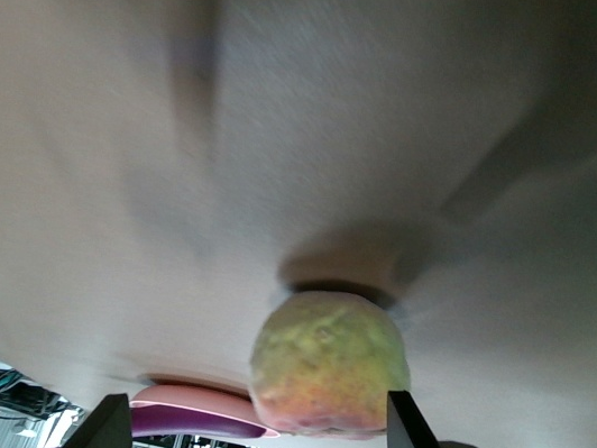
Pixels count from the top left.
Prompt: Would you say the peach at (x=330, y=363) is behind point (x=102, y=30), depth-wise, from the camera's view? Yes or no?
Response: yes

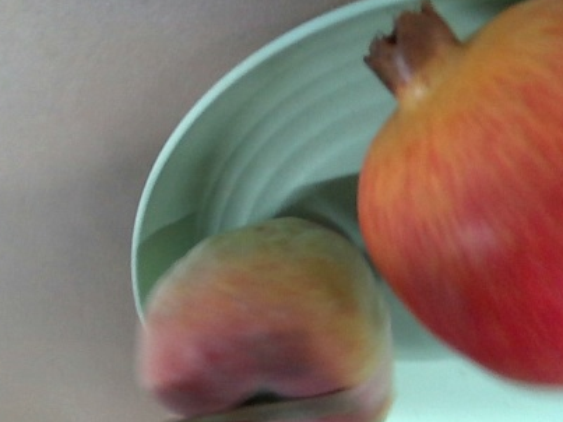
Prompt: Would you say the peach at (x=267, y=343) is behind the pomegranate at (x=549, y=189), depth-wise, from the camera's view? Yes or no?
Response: yes

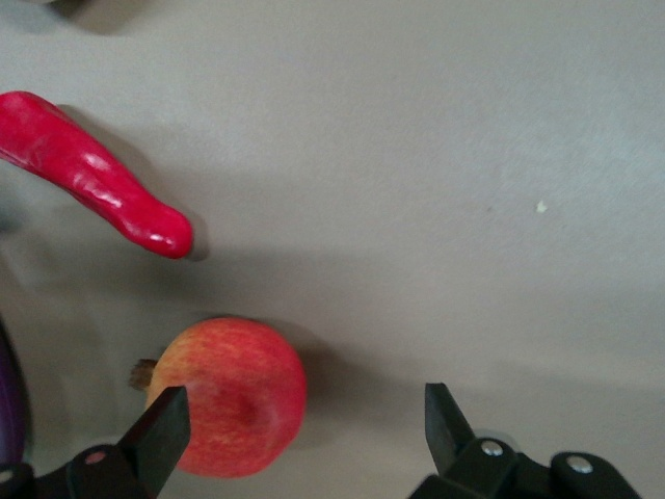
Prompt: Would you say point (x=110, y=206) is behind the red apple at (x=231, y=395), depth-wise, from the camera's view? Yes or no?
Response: yes

